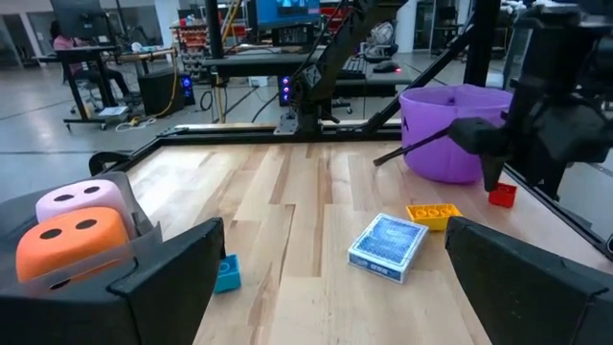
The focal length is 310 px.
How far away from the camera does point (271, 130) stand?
0.798 meters

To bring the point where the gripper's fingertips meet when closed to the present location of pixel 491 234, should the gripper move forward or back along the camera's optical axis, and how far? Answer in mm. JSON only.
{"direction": "back", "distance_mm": 20}

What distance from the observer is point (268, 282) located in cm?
33.9

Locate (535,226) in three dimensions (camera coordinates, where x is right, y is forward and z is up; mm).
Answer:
(298, 404, -67)

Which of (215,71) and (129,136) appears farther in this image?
(129,136)

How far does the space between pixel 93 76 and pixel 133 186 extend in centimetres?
439.0

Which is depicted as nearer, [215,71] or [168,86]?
[215,71]

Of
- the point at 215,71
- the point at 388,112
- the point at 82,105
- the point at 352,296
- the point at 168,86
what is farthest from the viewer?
the point at 168,86

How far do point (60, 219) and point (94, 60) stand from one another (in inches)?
173.43

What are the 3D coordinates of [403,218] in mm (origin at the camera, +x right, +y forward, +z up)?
(133, 437, -60)

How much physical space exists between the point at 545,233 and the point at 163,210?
0.538 m

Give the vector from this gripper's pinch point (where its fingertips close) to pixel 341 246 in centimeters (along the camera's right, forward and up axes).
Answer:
(3.0, 27.8, -7.0)

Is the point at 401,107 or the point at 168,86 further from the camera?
the point at 168,86

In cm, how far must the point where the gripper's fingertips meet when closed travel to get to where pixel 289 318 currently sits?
22.2

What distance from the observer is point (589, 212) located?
1.902 m

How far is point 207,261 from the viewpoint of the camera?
0.092 meters

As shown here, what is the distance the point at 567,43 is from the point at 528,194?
24.6 centimetres

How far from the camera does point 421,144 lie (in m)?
0.484

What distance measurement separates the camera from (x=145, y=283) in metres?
0.064

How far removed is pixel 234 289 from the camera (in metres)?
0.329

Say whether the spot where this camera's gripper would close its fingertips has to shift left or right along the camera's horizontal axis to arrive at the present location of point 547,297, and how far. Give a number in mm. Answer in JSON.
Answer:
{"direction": "right", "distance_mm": 42}

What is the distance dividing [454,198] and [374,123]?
0.299m

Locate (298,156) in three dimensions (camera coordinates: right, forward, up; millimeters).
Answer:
(-23, 656, 40)

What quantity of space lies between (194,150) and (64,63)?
4.069m

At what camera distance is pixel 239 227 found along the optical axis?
17.11 inches

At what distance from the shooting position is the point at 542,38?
0.327m

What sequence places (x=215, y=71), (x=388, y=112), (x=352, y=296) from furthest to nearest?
(x=215, y=71)
(x=388, y=112)
(x=352, y=296)
